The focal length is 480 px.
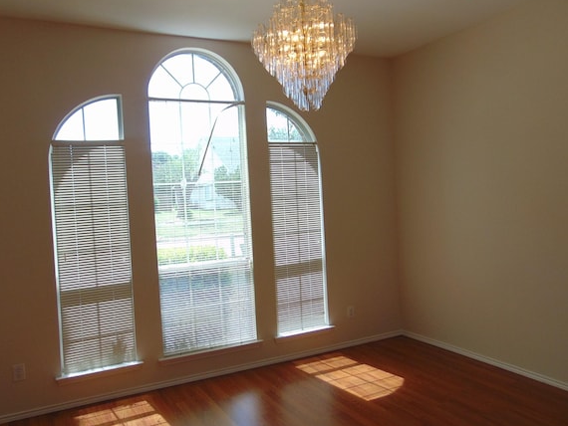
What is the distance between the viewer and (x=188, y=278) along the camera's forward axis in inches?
161

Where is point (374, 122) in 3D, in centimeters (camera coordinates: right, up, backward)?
(92, 93, -495)

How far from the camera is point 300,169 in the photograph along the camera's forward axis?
455 cm

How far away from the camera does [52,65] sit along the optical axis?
11.7 ft

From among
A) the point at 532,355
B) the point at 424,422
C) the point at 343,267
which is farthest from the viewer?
the point at 343,267

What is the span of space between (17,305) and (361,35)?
352 cm

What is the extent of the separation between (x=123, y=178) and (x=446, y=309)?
3156 mm

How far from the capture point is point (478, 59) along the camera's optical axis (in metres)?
4.11

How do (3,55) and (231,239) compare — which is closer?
(3,55)

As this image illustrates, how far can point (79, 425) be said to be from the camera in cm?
330

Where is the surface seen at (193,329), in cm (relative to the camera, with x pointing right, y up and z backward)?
(-77, -100, -408)

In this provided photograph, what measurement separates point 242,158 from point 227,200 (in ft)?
1.32

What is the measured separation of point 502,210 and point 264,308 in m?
2.18

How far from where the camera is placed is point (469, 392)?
3597 millimetres

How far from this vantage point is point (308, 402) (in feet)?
11.6

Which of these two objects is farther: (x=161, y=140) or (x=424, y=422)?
(x=161, y=140)

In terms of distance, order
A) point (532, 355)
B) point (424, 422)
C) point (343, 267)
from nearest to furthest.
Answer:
point (424, 422) < point (532, 355) < point (343, 267)

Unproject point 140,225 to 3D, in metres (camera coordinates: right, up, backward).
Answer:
(-1.16, -0.10, -3.84)

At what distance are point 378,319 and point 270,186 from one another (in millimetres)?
1842

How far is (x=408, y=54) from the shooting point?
15.8ft

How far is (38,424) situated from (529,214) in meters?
3.94

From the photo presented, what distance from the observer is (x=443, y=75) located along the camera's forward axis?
4.45m

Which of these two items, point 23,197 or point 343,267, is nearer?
point 23,197
